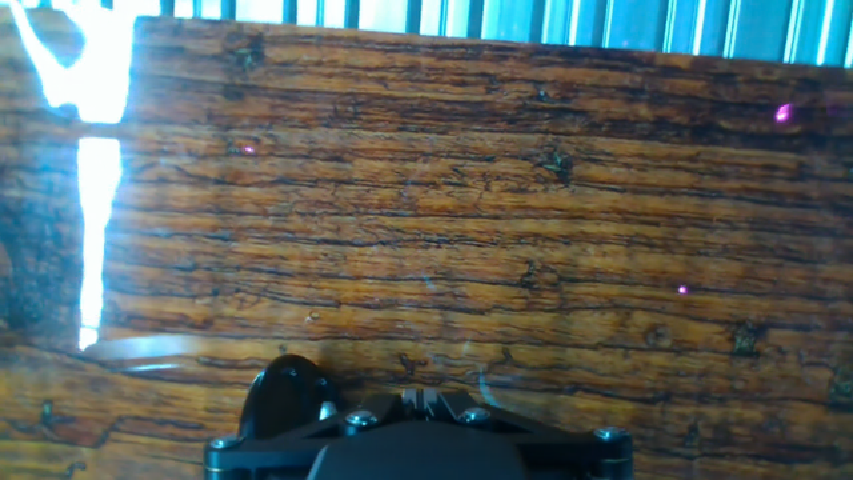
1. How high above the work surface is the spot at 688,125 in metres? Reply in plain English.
Relative to the work surface, the height of the spot at 688,125 is 0.000 meters.
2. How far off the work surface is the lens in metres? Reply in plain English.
The lens's height over the work surface is 0.402 meters.
